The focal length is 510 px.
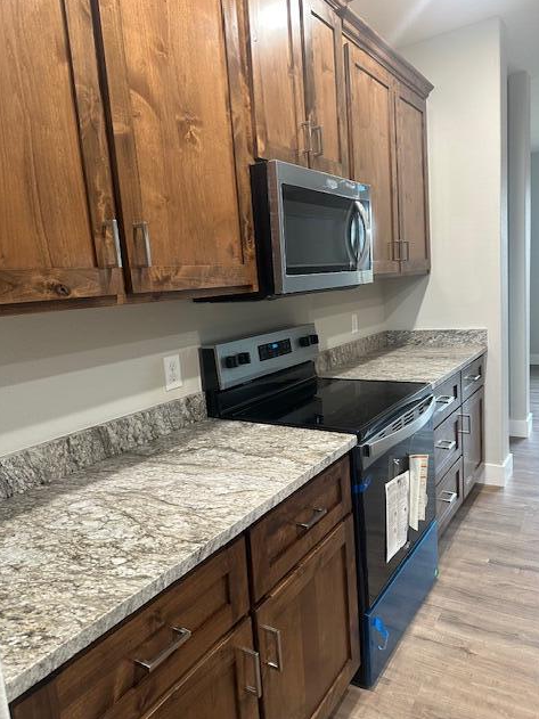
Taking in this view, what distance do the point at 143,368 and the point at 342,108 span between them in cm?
133

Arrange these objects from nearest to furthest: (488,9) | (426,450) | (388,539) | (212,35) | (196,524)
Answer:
(196,524) → (212,35) → (388,539) → (426,450) → (488,9)

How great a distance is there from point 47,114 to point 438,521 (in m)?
2.17

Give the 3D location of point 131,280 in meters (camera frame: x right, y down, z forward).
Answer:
(-0.31, -0.18, 1.16)

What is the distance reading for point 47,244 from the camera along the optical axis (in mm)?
986

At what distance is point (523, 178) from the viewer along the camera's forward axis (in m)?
3.55

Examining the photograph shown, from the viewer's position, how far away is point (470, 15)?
8.86 feet

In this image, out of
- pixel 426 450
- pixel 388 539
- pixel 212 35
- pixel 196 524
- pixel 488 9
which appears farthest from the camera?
pixel 488 9

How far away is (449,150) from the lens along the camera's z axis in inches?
118

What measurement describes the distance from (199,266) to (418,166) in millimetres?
2065

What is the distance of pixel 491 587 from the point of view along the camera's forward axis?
7.18 ft

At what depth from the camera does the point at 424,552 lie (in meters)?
2.05

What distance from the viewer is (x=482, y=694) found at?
165cm

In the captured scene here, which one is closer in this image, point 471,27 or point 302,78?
point 302,78

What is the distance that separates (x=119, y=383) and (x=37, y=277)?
61 centimetres

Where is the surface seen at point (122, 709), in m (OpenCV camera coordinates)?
(-0.23, 0.56, 0.82)

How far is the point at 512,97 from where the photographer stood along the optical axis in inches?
139

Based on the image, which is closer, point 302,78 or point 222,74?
point 222,74

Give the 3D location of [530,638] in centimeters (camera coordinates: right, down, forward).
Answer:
(95, 102, 188)

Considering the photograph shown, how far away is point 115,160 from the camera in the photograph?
1.12 m

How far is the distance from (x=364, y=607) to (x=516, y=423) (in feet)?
9.25

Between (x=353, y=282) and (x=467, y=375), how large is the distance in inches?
42.6

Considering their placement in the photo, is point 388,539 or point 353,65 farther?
point 353,65
